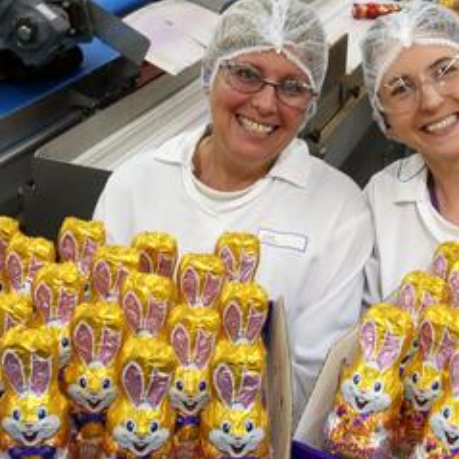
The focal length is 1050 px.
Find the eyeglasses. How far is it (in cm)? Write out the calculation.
Location: (258, 83)
Opposite edges: (221, 70), (312, 98)
Apparent span = sqrt((312 - 221)^2 + (98 - 70)^2) = 95 px
True span: about 13.0 cm
Depth = focal length * true span / apparent span = 1050 * 13.0 / 95 = 143.7 cm
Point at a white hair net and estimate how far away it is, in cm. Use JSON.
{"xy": [425, 35], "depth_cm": 146.0}
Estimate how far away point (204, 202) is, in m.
1.518
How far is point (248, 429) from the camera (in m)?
1.167
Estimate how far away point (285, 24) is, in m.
1.433
